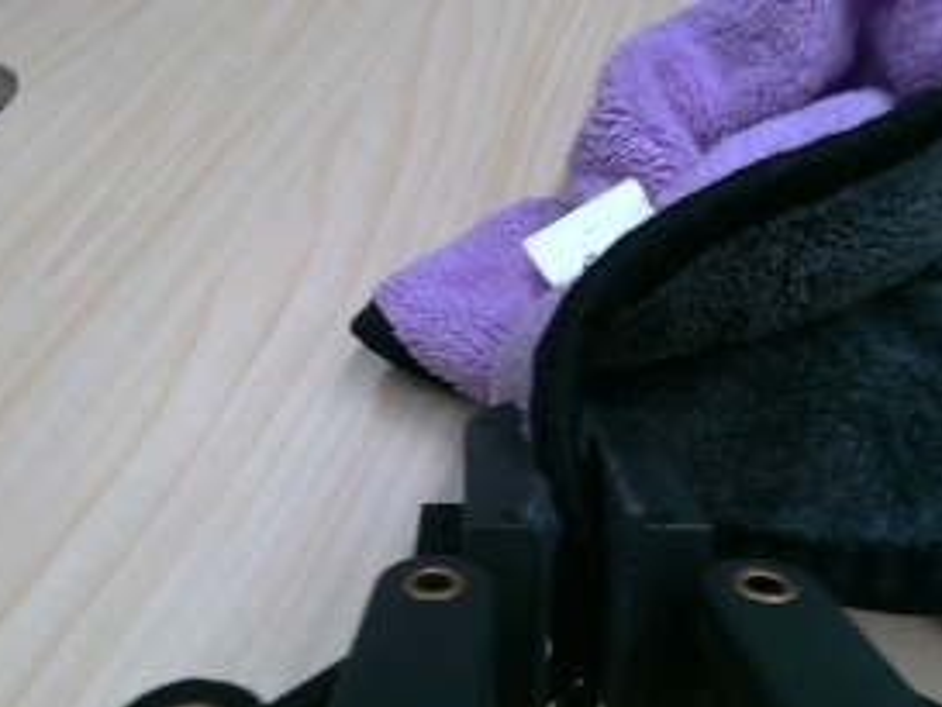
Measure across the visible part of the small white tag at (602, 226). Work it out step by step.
True size ≈ 2.7 cm
Opposite edges: (534, 268), (646, 200)
Apparent size = sqrt((646 - 534)^2 + (268 - 200)^2) = 131 px
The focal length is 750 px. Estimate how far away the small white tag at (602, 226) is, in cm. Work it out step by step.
Distance = focal length * true size / apparent size = 750 * 2.7 / 131 = 15.5 cm
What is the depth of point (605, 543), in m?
0.085
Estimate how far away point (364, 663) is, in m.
0.061
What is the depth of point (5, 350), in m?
0.190
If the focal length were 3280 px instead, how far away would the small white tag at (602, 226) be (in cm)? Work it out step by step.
Distance = focal length * true size / apparent size = 3280 * 2.7 / 131 = 67.6 cm
